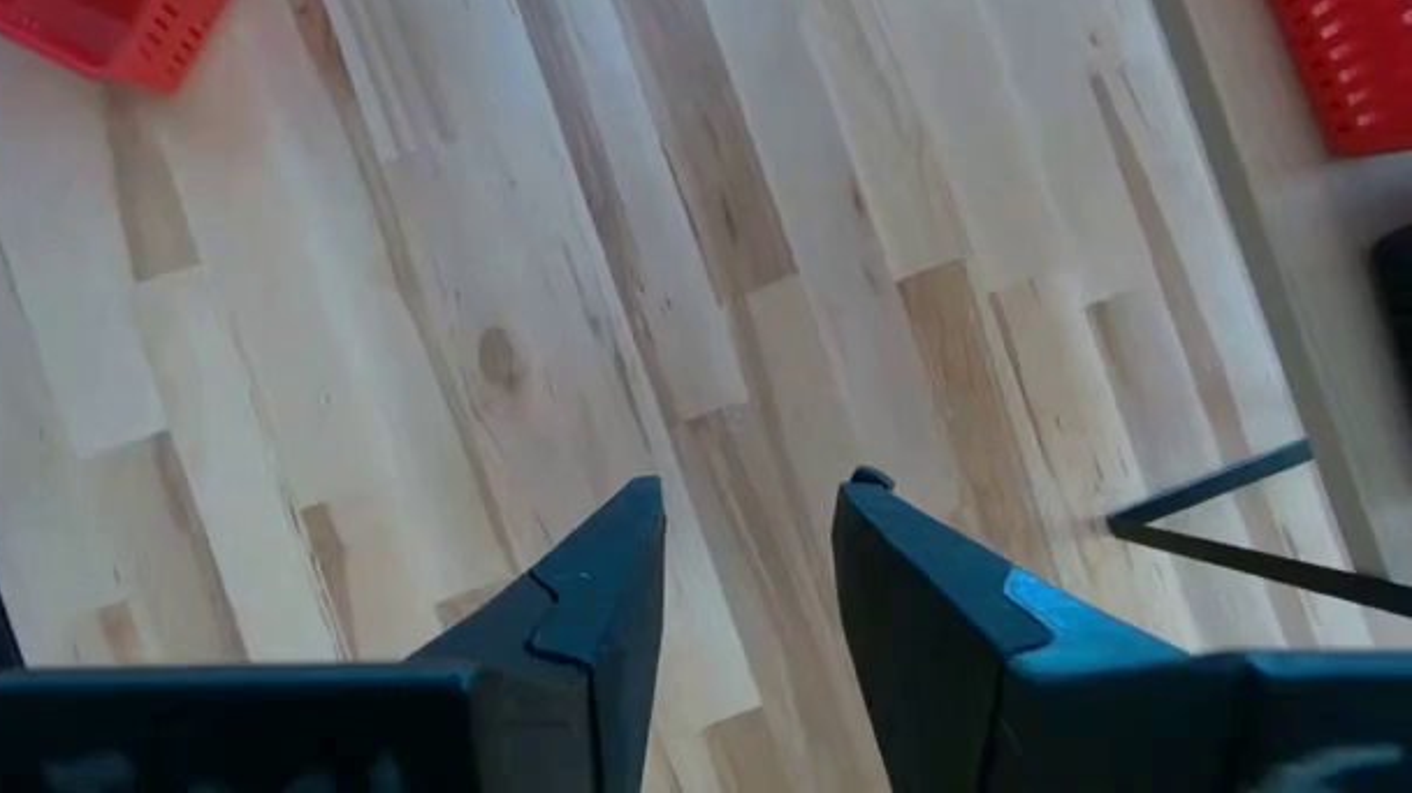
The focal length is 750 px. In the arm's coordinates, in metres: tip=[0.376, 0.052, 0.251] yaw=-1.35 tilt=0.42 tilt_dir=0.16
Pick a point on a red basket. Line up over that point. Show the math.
Red basket: pixel (130, 47)
Going straight down, the gripper lands at: (689, 446)
Gap right in the image ≈ -0.228 m
Gap up in the image ≈ 0.163 m
Image right, in the arm's axes = (cos(yaw), sin(yaw)) = (cos(-1.35), sin(-1.35)) = (0.219, -0.976)
Image up, in the arm's axes = (-sin(yaw), cos(yaw)) = (0.976, 0.219)
Move = gap right * image right + gap up * image up = -0.228 * (0.219, -0.976) + 0.163 * (0.976, 0.219) = (0.109, 0.258) m
Goal = tip + move = (0.376, 0.052) + (0.109, 0.258) = (0.485, 0.310) m
Length of the move = sqrt(0.109^2 + 0.258^2) = 0.280 m
Already lined up (within 0.02 m)? 0.280 >= 0.02, so no
